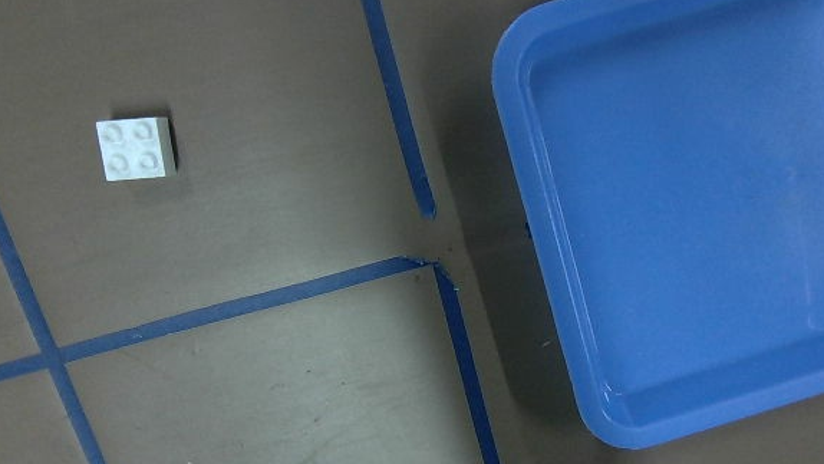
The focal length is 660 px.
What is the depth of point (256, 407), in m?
0.418
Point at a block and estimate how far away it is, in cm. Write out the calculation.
Location: (134, 145)
Edge pixels: (101, 151), (171, 145)
Apparent size = sqrt((171 - 101)^2 + (151 - 145)^2) = 70 px
Physical size: about 3.7 cm
Distance from the camera = focal length * physical size / apparent size = 660 * 3.7 / 70 = 34.9 cm
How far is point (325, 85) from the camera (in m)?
0.378
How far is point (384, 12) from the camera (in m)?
0.372
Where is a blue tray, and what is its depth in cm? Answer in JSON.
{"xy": [705, 111], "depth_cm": 39.6}
